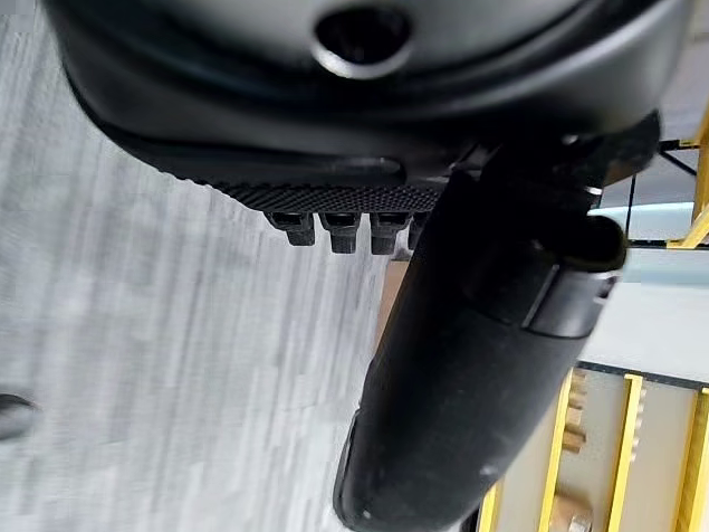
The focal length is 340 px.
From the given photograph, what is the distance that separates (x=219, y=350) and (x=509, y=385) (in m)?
0.751

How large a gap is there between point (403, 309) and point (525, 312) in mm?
23

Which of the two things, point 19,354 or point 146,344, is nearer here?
point 19,354

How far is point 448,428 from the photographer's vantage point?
0.066 m

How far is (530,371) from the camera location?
2.32 inches

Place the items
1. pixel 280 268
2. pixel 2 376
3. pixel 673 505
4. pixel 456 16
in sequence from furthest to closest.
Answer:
1. pixel 673 505
2. pixel 280 268
3. pixel 2 376
4. pixel 456 16

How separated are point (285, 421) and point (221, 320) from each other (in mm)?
366

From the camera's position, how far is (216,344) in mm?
718

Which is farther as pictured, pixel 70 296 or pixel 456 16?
pixel 70 296

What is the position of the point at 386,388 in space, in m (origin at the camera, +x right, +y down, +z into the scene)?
(0.007, 0.026, 0.072)

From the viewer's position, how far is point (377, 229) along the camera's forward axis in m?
0.142

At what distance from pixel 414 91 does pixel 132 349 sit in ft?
2.225

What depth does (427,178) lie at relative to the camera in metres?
0.062

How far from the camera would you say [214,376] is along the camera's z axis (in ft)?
2.371

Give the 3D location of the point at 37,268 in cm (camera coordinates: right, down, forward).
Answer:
(-43.0, 0.5, 48.0)

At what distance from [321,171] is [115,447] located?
2.358 ft

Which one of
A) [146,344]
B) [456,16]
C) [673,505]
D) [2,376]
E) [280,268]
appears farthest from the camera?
[673,505]

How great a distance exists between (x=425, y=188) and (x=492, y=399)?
0.144ft

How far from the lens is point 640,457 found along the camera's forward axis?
5.137 feet

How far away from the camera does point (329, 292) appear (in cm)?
100.0

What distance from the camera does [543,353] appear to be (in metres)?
0.057

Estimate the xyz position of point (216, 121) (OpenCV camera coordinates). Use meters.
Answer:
(-0.021, -0.022, 0.055)
